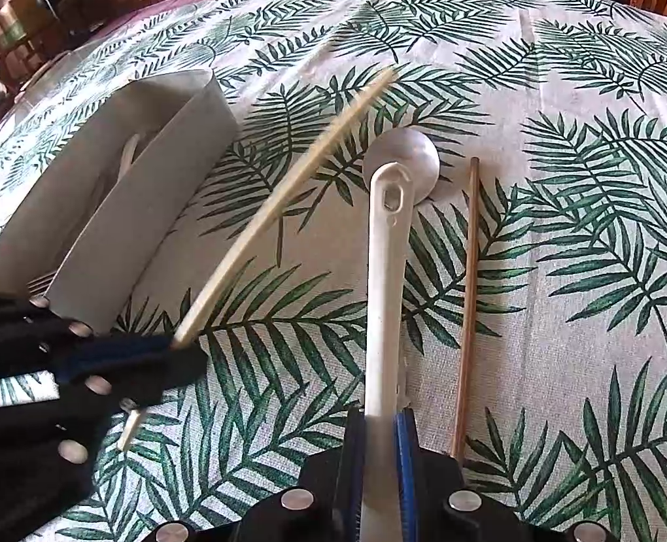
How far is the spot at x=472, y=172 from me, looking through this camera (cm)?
21.2 cm
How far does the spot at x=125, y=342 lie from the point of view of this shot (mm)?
133 mm
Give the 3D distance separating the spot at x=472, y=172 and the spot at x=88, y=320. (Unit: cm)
22.9 cm
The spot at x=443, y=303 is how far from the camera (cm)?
17.6 cm
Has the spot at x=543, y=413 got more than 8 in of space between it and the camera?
No
